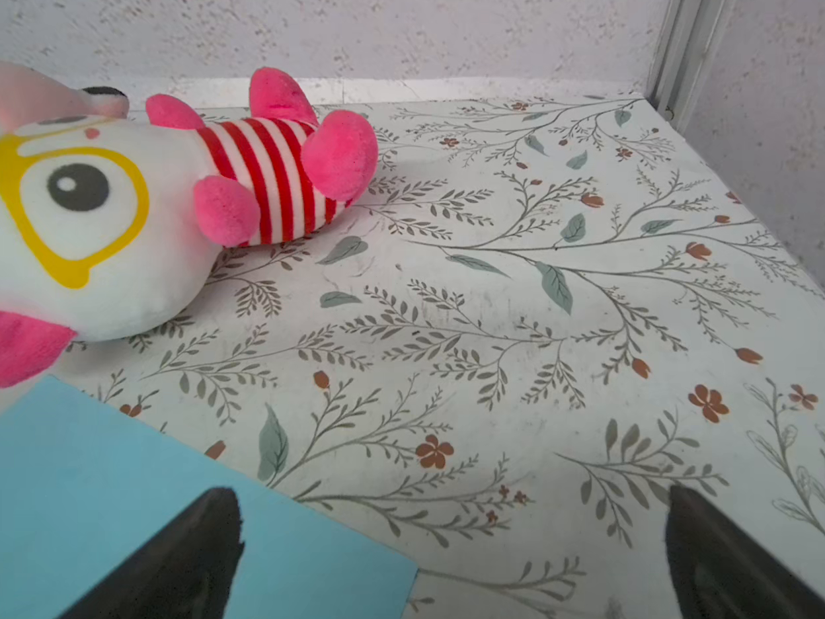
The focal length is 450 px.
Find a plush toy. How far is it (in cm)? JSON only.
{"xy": [85, 220], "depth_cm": 18.2}
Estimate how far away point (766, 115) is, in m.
0.364
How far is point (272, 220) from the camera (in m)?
0.239
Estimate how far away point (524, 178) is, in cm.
33.1
